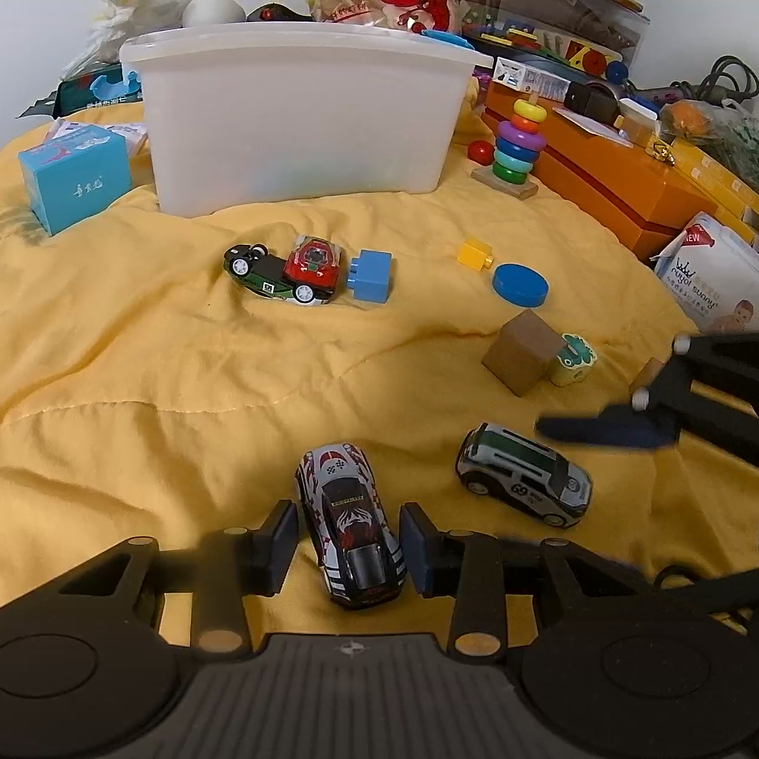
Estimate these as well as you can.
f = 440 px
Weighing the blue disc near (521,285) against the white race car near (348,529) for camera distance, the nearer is the white race car.
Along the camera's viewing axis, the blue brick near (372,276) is 23.7 cm out.
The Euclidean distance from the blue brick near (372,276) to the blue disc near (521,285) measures 10.4 cm.
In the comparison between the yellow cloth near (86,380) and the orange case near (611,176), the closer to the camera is the yellow cloth.
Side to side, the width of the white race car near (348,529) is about 2.7 cm.
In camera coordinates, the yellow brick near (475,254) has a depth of 27.2 cm.
